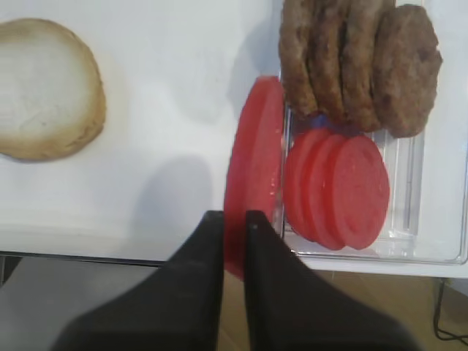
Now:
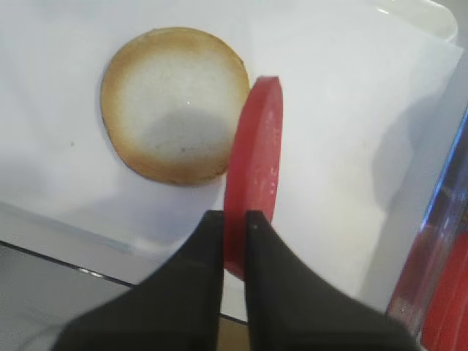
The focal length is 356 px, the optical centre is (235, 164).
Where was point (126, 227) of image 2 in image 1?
[21, 209]
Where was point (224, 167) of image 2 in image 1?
[86, 131]
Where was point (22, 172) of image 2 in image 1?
out of view
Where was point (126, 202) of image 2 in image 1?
[14, 187]
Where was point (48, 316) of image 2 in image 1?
out of view
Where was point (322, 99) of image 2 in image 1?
[165, 49]
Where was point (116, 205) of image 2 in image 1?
[6, 191]
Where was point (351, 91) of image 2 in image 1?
[190, 36]
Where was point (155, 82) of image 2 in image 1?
[1, 71]
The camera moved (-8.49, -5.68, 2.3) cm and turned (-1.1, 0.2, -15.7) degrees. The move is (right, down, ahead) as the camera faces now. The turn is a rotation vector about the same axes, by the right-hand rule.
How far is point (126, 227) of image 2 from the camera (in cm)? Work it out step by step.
Match in image 1: (21, 209)
Lens distortion: small
With the camera's turn undone = (21, 209) rotated by (1.1, -0.2, 15.7) degrees = (16, 142)
Parallax in x = 16 − 126 = -110 px
Pixels from centre = 16 − 235 = -219 px
Depth = (focal length × move right − pixels from centre × move ahead) / parallax = (356 × (-8.49) − (-219) × 2.3) / (-110) = (-3022.44 − (-503.7)) / (-110) = -2518.74 / (-110) = 22.9 cm
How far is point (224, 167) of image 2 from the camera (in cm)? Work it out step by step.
Match in image 1: (86, 131)
Lens distortion: small
With the camera's turn undone = (86, 131) rotated by (1.1, -0.2, 15.7) degrees = (100, 85)
Parallax in x = 100 − 224 = -124 px
Pixels from centre = 100 − 235 = -135 px
Depth = (focal length × move right − pixels from centre × move ahead) / parallax = (356 × (-8.49) − (-135) × 2.3) / (-124) = (-3022.44 − (-310.5)) / (-124) = -2711.94 / (-124) = 21.9 cm
